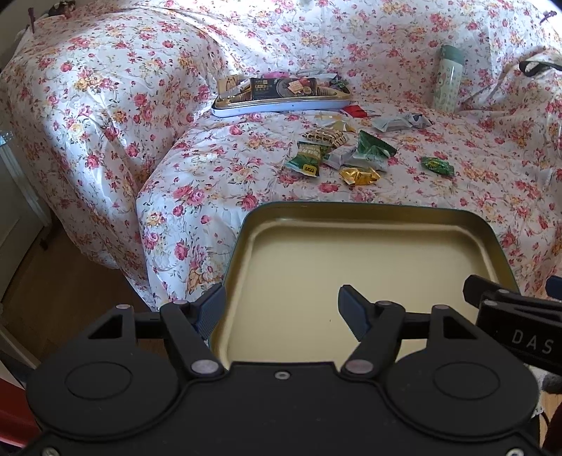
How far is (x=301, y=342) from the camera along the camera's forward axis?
0.219 m

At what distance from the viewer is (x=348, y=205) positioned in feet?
0.982

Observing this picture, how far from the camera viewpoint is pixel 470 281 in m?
0.136

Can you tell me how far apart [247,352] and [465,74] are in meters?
0.770

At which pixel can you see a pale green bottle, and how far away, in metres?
[448,79], 0.471 metres

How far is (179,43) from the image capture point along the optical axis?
0.435 meters

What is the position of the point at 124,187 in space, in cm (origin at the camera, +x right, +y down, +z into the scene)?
(-26.7, -6.9, 37.7)

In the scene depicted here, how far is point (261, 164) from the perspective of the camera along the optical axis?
1.251 ft

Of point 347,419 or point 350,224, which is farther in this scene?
point 350,224

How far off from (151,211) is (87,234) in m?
0.319

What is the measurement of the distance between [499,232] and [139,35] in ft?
2.394

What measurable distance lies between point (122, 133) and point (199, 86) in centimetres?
26.6

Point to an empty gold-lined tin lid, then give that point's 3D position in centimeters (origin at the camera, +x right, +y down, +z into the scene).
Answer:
(368, 252), at (9.6, 2.6, 28.2)

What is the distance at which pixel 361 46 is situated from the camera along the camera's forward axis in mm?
518

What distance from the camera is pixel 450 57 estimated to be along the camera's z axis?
44.0cm

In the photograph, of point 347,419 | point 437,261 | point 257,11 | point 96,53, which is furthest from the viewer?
point 257,11

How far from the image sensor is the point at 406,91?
1.939 ft

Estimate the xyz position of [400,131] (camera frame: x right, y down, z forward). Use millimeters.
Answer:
(225, -186, 441)

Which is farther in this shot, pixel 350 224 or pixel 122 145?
pixel 122 145
